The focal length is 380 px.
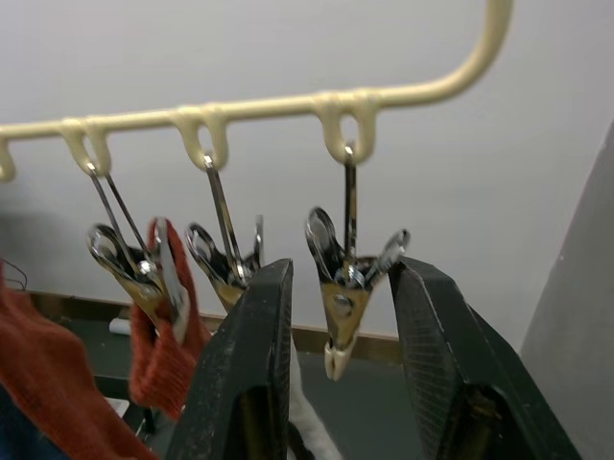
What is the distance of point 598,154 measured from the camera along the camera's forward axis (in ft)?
2.413

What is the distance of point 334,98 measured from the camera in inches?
4.72

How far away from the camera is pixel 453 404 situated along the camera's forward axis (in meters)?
0.063

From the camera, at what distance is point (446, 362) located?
65 mm

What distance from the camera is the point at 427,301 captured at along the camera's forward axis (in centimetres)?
7.6

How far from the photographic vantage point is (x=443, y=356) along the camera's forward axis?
0.066 meters

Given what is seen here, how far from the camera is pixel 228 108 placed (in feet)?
0.492

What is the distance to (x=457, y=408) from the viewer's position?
0.063m

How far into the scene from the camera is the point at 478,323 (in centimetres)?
7.0

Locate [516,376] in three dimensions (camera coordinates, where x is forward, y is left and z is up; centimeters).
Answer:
(6.3, -3.6, -2.5)
